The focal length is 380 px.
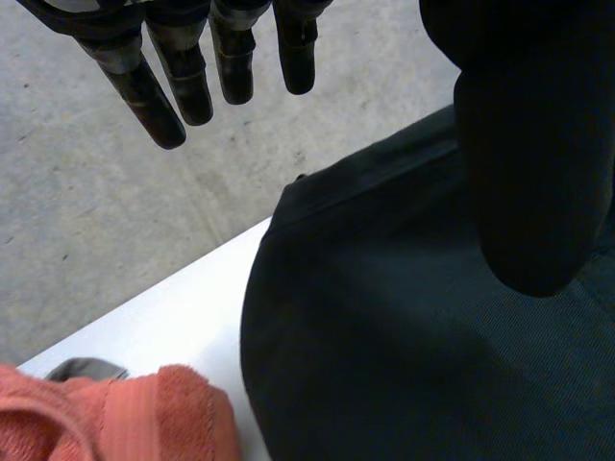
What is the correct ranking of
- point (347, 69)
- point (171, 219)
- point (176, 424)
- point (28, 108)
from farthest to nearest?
point (347, 69)
point (171, 219)
point (28, 108)
point (176, 424)

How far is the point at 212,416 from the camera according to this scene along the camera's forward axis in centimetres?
21.7

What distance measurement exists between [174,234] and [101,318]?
160 millimetres

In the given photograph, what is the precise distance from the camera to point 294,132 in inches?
27.91

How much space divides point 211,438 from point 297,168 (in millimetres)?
567

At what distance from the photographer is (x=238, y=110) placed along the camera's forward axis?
2.097 ft

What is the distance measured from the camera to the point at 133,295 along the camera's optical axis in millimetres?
574

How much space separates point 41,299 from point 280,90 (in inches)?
19.60

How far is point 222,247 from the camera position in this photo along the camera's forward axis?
630 millimetres

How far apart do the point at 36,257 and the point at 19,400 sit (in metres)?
0.410

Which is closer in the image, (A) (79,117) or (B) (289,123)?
(A) (79,117)

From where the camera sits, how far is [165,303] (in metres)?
0.498

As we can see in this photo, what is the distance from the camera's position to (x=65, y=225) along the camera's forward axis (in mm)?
510

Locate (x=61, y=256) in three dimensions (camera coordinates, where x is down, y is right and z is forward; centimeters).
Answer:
(3.2, -33.9, 51.3)

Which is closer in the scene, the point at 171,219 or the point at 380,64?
the point at 171,219

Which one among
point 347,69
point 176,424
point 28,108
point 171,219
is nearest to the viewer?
point 176,424

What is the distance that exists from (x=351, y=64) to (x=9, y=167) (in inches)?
23.98

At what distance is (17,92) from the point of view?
459 mm

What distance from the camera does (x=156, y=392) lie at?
224 mm

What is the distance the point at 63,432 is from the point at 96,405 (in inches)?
1.93

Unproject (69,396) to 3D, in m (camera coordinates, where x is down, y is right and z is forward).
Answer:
(0.095, -0.140, 0.219)

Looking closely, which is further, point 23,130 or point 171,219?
point 171,219

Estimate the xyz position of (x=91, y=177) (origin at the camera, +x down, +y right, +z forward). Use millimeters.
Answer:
(-79, -301, 520)
